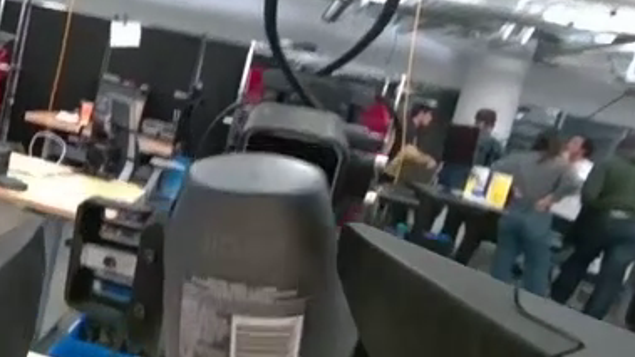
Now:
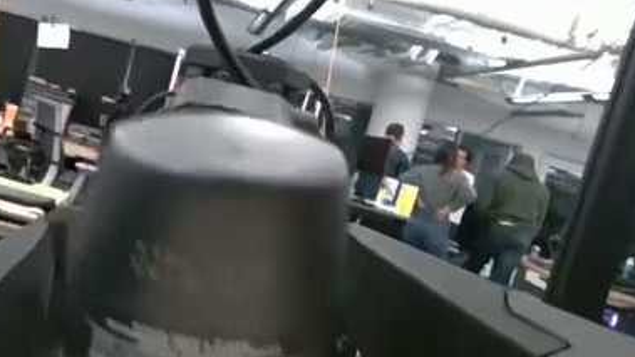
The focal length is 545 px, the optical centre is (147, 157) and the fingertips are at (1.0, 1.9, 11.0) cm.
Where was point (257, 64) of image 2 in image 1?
[324, 89]
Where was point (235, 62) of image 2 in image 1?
[302, 89]
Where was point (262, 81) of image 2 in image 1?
[327, 102]
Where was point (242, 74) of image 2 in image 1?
[307, 98]
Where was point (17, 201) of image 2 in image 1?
[121, 210]
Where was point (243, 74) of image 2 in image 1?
[309, 98]
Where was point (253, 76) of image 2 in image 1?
[319, 99]
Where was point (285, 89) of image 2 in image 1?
[350, 107]
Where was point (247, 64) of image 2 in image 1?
[313, 90]
